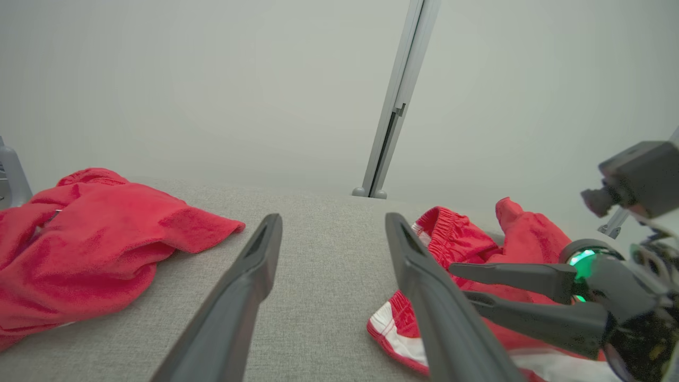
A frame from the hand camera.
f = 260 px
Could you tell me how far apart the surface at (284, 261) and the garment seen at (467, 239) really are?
7.6 inches
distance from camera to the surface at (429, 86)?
26.4 inches
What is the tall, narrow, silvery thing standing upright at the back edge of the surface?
It is a metal post, like part of a frame.
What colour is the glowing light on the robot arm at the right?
Green
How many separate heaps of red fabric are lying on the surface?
Two
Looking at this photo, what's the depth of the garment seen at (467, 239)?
10.8 inches
